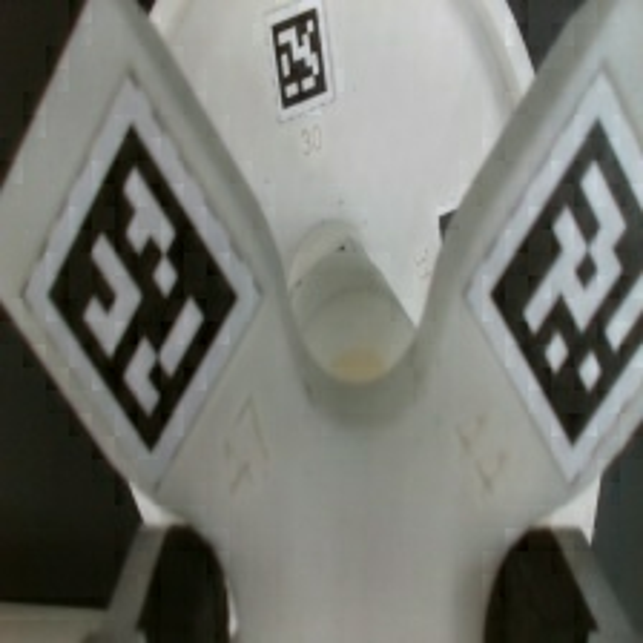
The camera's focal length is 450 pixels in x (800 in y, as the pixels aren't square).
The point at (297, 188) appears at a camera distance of 20.7 cm.
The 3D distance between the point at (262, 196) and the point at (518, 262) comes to 15.6 cm.
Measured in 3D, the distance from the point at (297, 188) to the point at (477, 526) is 14.8 cm.
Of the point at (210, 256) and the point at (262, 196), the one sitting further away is the point at (262, 196).
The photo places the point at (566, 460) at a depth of 6.9 cm.
